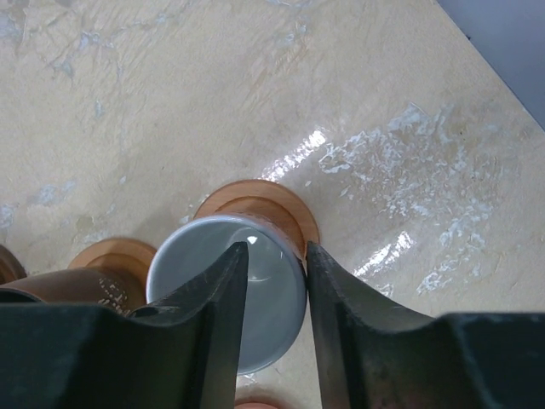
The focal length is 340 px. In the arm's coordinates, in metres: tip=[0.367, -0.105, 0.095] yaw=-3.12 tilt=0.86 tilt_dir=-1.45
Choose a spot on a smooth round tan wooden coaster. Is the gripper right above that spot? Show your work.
Smooth round tan wooden coaster: at (266, 199)
Going straight down, the gripper lands at: (289, 234)
Offset right in the picture ≈ -0.015 m
Offset up in the picture ≈ 0.023 m
Picture right, in the arm's axes = (cos(yaw), sin(yaw)) = (cos(-3.12), sin(-3.12)) = (-1.000, -0.022)
Picture up, in the arm's axes = (-sin(yaw), cos(yaw)) = (0.022, -1.000)
Move = offset right × picture right + offset up × picture up = -0.015 × (-1.000, -0.022) + 0.023 × (0.022, -1.000) = (0.016, -0.023) m
Target = tip + move = (0.367, -0.105) + (0.016, -0.023) = (0.383, -0.128) m
Length of the move = √(0.016² + (-0.023)²) = 0.028 m
Lined up (within 0.02 m)? 0.028 ≥ 0.02, so no
